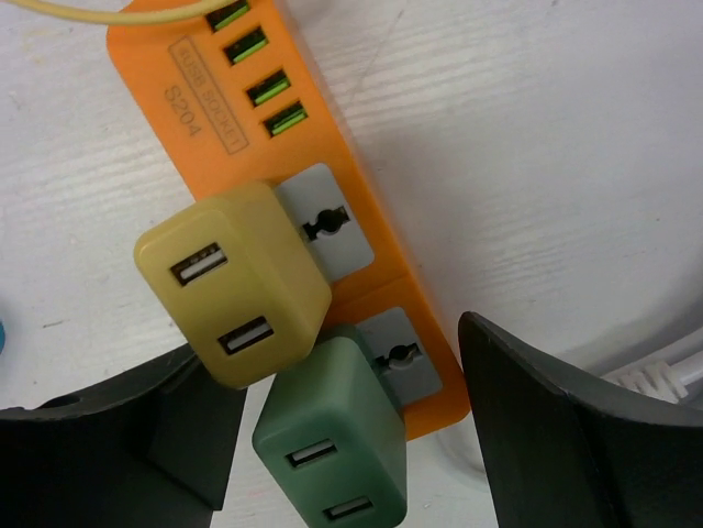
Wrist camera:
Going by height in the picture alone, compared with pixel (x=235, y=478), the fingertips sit higher.
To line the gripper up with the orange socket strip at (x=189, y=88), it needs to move 5 centimeters left.
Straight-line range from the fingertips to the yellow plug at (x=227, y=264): 7 centimeters.
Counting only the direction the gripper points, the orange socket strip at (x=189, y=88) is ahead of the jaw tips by 3 centimeters.
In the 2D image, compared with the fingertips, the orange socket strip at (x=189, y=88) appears higher.
